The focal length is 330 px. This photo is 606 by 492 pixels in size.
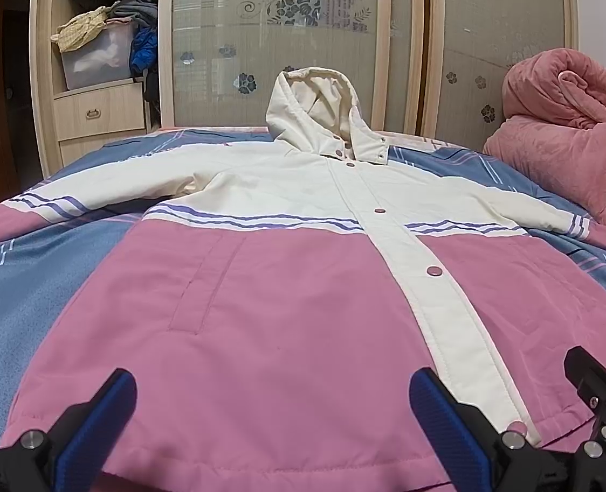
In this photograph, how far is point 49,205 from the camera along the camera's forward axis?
320 millimetres

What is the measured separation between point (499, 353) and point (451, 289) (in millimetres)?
79

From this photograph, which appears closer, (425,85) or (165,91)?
(165,91)

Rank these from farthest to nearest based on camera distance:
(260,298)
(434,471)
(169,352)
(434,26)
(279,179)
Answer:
(434,26), (279,179), (260,298), (169,352), (434,471)

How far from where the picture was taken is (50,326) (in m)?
0.183

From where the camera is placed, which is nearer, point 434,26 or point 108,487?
point 108,487

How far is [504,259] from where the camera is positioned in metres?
0.323

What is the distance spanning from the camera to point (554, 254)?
35.0 cm

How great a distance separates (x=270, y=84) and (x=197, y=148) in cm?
71.7

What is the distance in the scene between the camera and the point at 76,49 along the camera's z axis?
93.5cm

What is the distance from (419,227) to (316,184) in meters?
0.174

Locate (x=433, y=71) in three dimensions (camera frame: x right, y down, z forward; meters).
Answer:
(0.522, -0.691, 1.102)

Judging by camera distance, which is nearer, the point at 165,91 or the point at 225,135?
the point at 225,135

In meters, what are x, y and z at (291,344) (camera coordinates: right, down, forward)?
(-0.006, 0.059, 0.193)

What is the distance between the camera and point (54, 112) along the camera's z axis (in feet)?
3.429

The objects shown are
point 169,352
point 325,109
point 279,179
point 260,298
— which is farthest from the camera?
point 325,109

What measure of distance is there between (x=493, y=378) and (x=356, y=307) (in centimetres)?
11.3

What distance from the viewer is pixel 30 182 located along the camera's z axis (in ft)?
6.329

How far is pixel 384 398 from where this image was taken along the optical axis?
6.67 inches

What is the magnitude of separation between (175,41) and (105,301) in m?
1.144

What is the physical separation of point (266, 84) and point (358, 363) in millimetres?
1133

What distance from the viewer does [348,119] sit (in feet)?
2.303

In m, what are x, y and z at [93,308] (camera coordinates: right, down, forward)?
(-0.141, 0.040, 0.190)
